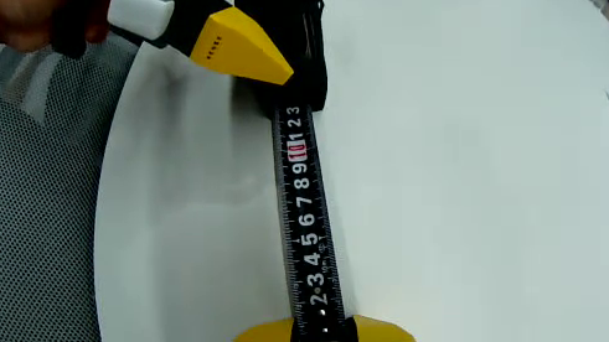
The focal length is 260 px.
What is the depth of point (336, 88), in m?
0.173
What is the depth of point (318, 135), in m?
0.161
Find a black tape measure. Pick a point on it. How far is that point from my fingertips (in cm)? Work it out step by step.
Where the fingertips would meet: at (334, 314), depth ≈ 12.5 cm
Black tape measure: at (310, 257), depth ≈ 11.9 cm
Ahead = object depth - fingertip depth = 11.9 - 12.5 = -0.6 cm
Right of the fingertips ≈ -1.1 cm
Down from the fingertips ≈ -3.3 cm
Distance = sqrt(ahead^2 + right^2 + down^2) = sqrt((-0.6)^2 + (-1.1)^2 + (-3.3)^2) = 3.5 cm
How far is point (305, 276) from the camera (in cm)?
11.6
